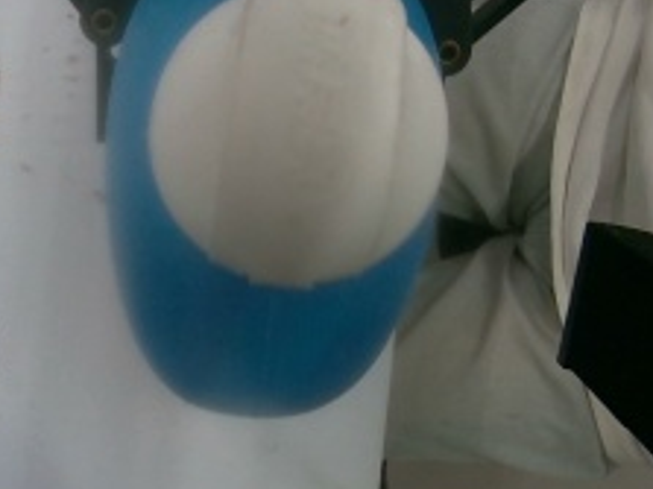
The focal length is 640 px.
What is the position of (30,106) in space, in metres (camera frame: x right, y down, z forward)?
(-0.157, -0.073, 0.315)

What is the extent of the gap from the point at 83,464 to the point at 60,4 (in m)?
0.249

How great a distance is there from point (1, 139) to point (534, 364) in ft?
1.295

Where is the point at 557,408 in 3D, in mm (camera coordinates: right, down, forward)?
(163, 118, 498)

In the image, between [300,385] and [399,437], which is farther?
[399,437]

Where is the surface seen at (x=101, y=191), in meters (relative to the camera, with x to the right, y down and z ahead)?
(-0.120, -0.028, 0.325)

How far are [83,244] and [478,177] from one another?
30.8 centimetres

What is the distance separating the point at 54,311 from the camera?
325 mm

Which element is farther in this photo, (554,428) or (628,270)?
(554,428)

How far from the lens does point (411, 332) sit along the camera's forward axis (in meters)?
0.515

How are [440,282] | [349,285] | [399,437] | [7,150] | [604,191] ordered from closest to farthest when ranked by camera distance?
1. [349,285]
2. [7,150]
3. [604,191]
4. [399,437]
5. [440,282]

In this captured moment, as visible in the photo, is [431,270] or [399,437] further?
[431,270]

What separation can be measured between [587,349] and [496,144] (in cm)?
41.3

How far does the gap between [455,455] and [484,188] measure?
0.205 m

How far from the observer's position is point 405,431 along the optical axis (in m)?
0.505

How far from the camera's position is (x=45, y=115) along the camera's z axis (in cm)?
31.7

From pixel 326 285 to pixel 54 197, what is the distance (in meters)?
0.283

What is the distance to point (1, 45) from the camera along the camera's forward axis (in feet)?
1.017

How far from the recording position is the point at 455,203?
21.71 inches

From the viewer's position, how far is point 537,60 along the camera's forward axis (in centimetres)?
47.8

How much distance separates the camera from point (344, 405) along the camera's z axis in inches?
14.01

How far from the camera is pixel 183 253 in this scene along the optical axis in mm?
81

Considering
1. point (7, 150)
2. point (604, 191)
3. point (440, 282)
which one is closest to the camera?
point (7, 150)
